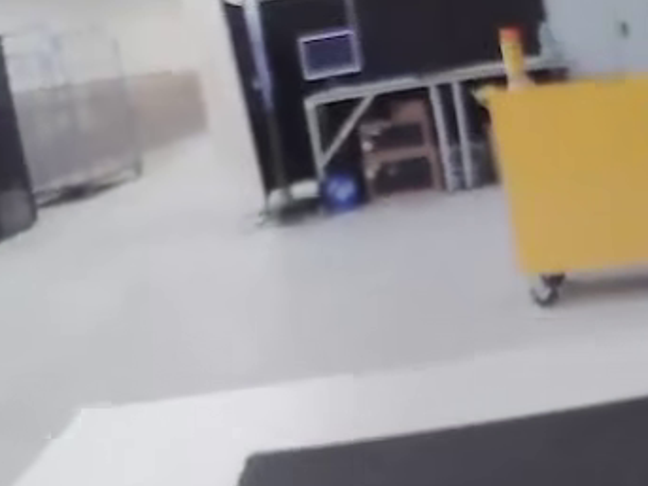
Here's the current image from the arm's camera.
What depth would a depth sensor at the camera report for the spot at pixel (645, 350)?
1.00 meters

What depth would a depth sensor at the camera report for the spot at pixel (378, 161)?
6.84 meters

What depth would a depth sensor at the camera report for the spot at pixel (429, 46)?
6.61 meters

What depth would a depth sensor at the camera report for the spot at pixel (477, 169)?
6.68 meters

What depth would a depth sensor at the camera report for the spot at pixel (395, 114)?
6.76 meters

What depth would a depth sensor at the camera report for the spot at pixel (295, 69)?
6.81 meters

Please tell me the depth of the spot at pixel (450, 57) as seen from the camera.
6.60 meters

